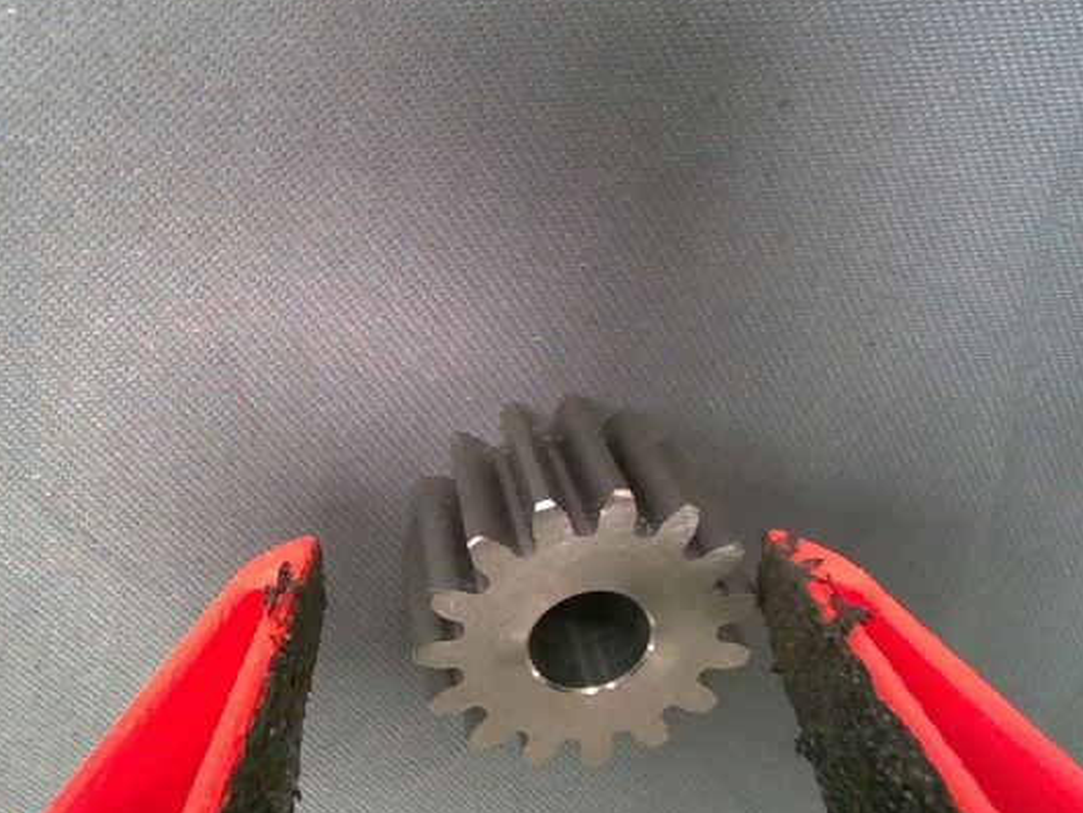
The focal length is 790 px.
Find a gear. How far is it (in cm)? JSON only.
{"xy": [529, 537], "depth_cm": 9.3}
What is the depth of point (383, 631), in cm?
12.4
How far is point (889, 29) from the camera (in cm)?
9.9
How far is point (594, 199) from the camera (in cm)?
10.2
